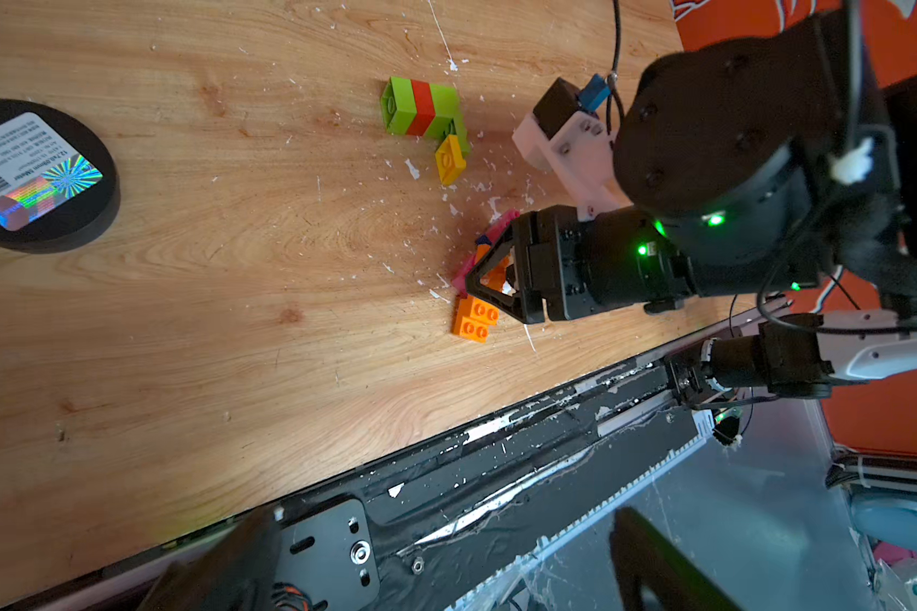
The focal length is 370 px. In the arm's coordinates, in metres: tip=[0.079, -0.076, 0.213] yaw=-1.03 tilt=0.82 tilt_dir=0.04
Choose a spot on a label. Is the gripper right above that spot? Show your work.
Label: at (15, 169)
Where the gripper would land: (315, 450)
Gap right in the image ≈ -0.175 m
Gap up in the image ≈ 0.149 m
Image right, in the arm's axes = (cos(yaw), sin(yaw)) = (cos(-1.03), sin(-1.03)) = (0.515, -0.857)
Image up, in the arm's axes = (-sin(yaw), cos(yaw)) = (0.857, 0.515)
Move = gap right * image right + gap up * image up = -0.175 * (0.515, -0.857) + 0.149 * (0.857, 0.515) = (0.038, 0.227) m
Target = tip + move = (0.079, -0.076) + (0.038, 0.227) = (0.117, 0.151) m
Distance to move = sqrt(0.038^2 + 0.227^2) = 0.230 m
Lined up (within 0.02 m)? 0.230 >= 0.02, so no
